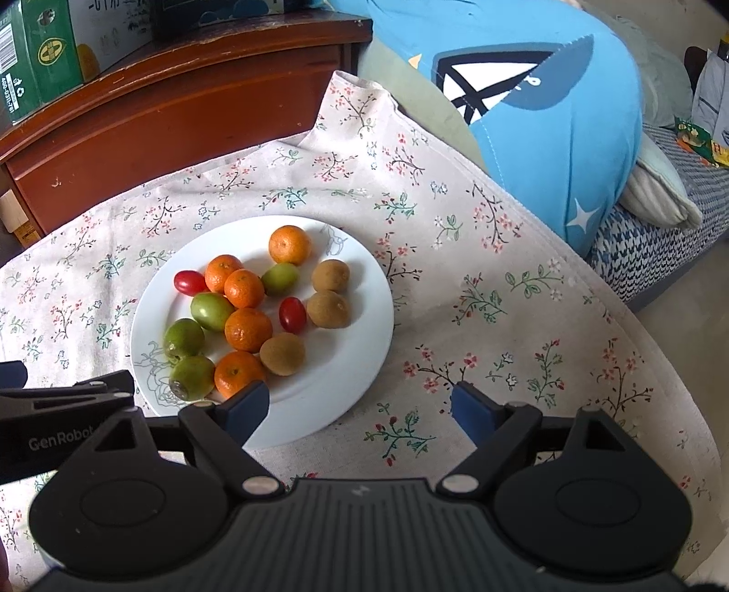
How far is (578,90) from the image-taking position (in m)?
0.129

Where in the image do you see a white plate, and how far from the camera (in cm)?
(364,318), 24.3 cm

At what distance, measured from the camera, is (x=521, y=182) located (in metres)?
0.195

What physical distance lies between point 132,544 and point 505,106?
257mm

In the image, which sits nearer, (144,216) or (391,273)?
(391,273)

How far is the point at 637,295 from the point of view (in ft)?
1.454

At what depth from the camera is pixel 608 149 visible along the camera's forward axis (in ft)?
0.466

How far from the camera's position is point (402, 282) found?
0.279m

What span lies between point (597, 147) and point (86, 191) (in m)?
0.501

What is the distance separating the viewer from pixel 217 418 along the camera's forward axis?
0.089 meters

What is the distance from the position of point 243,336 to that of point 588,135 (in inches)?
9.70

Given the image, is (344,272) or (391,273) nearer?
(344,272)

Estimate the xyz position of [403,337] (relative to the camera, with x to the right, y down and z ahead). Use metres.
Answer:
(0.032, 0.023, 0.245)

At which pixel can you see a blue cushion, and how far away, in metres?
(546, 105), 0.151 metres

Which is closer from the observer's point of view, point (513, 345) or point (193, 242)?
point (513, 345)

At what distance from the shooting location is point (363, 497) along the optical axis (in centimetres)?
5.4

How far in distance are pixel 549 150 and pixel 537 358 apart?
0.499 feet

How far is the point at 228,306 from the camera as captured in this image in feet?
0.750

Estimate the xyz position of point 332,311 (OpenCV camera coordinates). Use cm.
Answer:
(-1.8, 0.4, 23.1)
